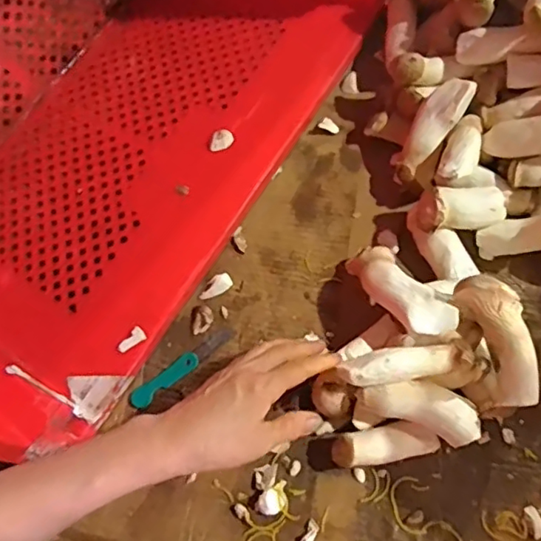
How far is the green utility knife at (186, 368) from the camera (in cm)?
54.8
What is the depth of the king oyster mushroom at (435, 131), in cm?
58.3
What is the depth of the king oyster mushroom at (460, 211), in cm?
55.4
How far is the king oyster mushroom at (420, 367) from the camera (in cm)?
47.4
